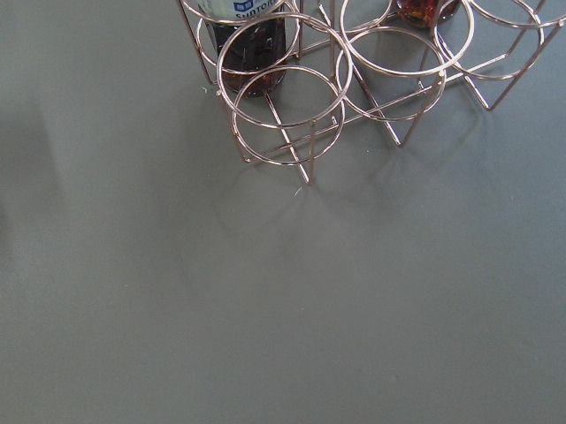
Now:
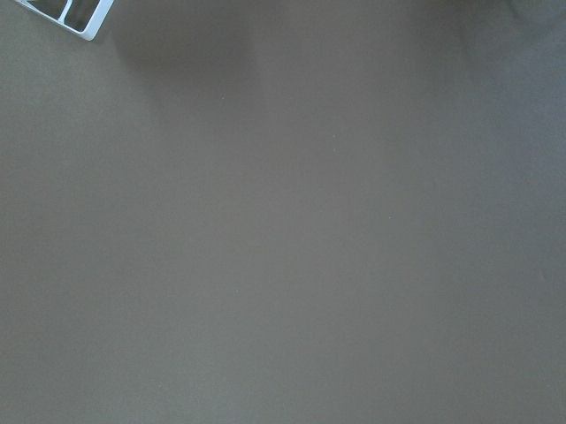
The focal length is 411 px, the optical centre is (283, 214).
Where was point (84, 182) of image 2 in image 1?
out of view
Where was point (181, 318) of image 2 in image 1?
out of view
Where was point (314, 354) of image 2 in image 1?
out of view
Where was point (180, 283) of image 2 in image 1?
out of view
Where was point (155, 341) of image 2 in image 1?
out of view
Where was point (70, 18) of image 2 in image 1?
out of view
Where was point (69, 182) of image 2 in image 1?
out of view
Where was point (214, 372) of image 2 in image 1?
out of view
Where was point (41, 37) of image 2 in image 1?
out of view
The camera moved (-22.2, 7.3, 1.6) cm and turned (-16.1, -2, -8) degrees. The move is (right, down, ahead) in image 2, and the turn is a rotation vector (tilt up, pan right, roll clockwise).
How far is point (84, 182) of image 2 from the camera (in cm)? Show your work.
Match in image 1: out of view, so can't triangulate
Depth ≈ 35.8 cm
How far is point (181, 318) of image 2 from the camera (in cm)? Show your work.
Match in image 1: out of view, so can't triangulate
Depth ≈ 35.1 cm
